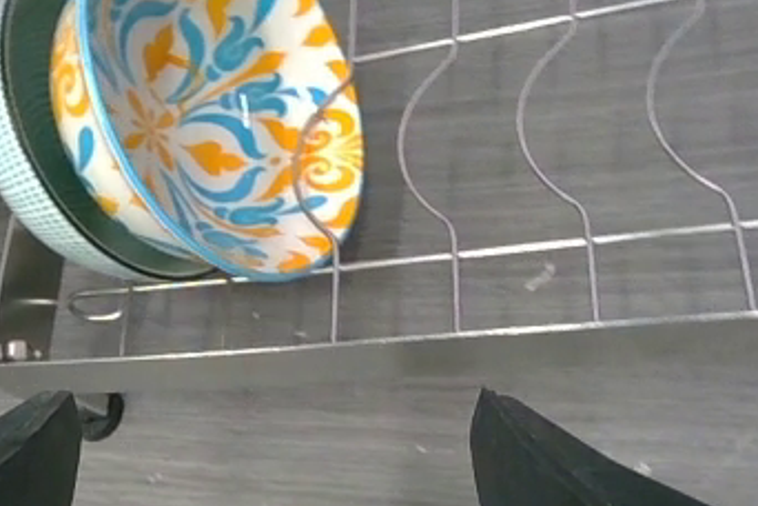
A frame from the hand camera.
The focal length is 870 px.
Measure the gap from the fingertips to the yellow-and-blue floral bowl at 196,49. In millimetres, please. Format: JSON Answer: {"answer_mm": 184}
